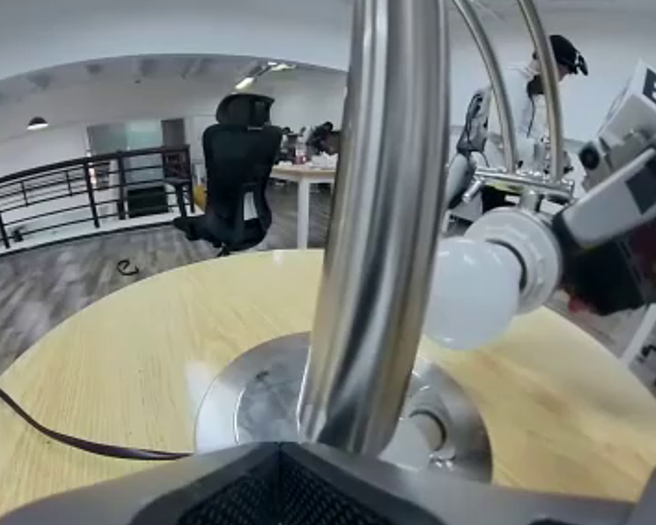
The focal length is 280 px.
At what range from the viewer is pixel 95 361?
6.89 inches

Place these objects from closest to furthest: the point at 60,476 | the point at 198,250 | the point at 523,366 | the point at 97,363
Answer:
1. the point at 60,476
2. the point at 97,363
3. the point at 523,366
4. the point at 198,250

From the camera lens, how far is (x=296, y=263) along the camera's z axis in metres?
0.39

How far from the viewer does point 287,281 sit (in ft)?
1.12

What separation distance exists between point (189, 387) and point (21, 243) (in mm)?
4472

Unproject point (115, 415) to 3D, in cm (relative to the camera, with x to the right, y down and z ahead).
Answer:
(-14.1, 10.1, 13.7)

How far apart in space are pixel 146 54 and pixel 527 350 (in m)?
4.08

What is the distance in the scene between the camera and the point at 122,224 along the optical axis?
306.6 centimetres

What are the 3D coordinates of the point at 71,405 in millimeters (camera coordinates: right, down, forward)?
(-182, 99, 132)

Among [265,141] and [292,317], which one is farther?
[265,141]

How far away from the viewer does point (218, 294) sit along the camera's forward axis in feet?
0.98

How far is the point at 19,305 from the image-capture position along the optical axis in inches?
50.54

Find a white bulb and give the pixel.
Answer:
[485, 283]

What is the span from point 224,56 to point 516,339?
415.5cm

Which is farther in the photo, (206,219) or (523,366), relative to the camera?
(206,219)

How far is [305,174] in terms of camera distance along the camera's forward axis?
68.95 inches

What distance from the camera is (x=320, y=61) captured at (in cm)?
372.6

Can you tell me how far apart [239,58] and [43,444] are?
14.077 feet
